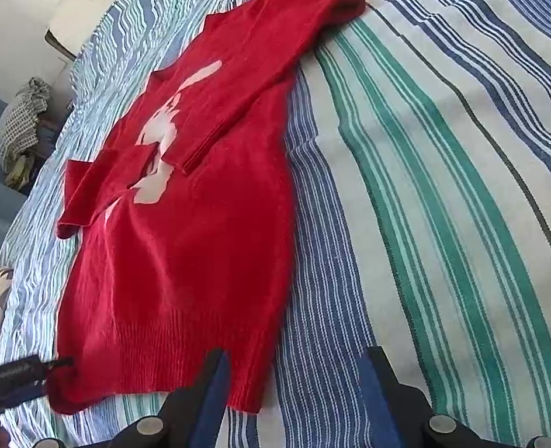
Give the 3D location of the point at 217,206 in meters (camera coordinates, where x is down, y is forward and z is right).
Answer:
(-0.011, 0.212, -0.035)

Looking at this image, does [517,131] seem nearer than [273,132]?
Yes

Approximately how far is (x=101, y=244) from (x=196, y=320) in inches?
8.13

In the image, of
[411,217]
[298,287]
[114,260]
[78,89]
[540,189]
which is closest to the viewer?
[540,189]

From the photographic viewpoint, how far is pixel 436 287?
0.116 m

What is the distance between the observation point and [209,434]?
7.7 cm

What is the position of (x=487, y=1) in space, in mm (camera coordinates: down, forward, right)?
(-138, 157, 122)

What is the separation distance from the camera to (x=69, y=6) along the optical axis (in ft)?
4.770

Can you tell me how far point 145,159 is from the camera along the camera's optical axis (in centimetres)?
35.7

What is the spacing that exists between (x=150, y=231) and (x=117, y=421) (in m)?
0.137

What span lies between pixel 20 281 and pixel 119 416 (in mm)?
673

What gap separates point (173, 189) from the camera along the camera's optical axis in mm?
264

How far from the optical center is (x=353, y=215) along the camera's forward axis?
0.502ft

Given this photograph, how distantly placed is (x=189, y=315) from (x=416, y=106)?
0.156 meters

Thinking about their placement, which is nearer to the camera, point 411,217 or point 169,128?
point 411,217

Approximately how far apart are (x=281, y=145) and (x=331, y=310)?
4.09 inches

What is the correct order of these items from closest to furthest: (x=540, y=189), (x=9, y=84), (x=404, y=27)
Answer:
1. (x=540, y=189)
2. (x=404, y=27)
3. (x=9, y=84)

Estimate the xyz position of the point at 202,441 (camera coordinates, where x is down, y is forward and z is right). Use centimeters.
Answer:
(5.1, 7.2, -1.8)

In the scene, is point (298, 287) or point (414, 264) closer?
point (414, 264)

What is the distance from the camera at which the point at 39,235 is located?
26.97 inches

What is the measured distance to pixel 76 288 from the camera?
33.8 centimetres

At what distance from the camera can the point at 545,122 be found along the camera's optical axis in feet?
0.365

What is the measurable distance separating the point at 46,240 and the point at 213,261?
0.587 metres
